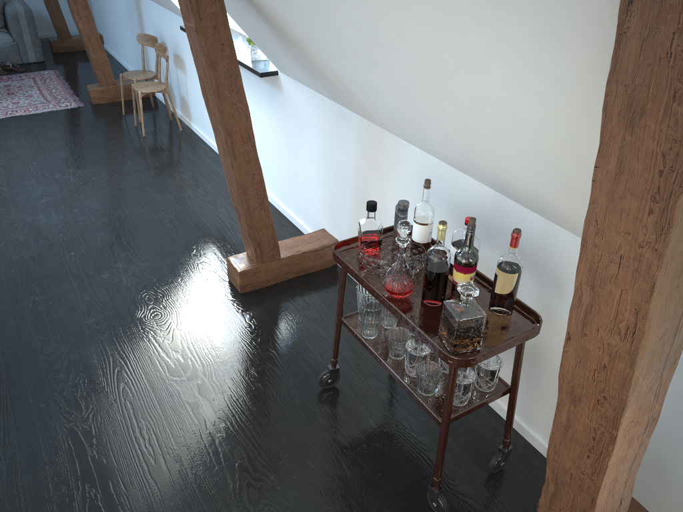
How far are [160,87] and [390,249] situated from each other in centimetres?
361

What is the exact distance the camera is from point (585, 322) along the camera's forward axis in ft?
3.62

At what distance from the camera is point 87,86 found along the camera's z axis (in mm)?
5762

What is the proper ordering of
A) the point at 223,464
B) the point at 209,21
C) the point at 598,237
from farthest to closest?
1. the point at 209,21
2. the point at 223,464
3. the point at 598,237

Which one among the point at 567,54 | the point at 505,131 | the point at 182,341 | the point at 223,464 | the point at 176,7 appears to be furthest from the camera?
the point at 176,7

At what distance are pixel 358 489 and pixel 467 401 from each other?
0.56 meters

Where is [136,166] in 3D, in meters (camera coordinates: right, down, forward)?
(-1.59, -0.69, 4.58)

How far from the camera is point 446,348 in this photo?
1815mm

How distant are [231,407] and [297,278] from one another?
100cm

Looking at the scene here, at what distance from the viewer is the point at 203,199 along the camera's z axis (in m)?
4.14

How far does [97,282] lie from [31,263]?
469mm

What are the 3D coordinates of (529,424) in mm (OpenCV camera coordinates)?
(759, 681, 2392)

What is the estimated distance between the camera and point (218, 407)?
2526mm

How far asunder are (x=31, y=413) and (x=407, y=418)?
62.3 inches

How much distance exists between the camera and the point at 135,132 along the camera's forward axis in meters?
5.18

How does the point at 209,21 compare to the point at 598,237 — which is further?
the point at 209,21

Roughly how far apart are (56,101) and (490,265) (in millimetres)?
5075

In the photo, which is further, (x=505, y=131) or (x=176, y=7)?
(x=176, y=7)

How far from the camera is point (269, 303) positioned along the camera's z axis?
315cm

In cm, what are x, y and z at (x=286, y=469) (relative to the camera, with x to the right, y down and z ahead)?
(-21, 82, 227)

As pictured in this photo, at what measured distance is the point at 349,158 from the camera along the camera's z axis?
3054 mm

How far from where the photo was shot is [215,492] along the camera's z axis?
2180 millimetres
